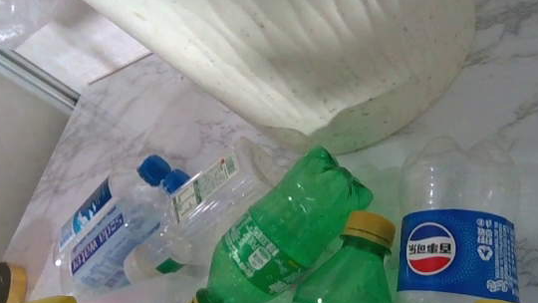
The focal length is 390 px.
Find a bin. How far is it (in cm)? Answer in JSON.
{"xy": [302, 35], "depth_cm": 22.1}
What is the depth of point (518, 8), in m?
0.292
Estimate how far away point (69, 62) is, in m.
0.740
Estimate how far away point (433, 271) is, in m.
0.188
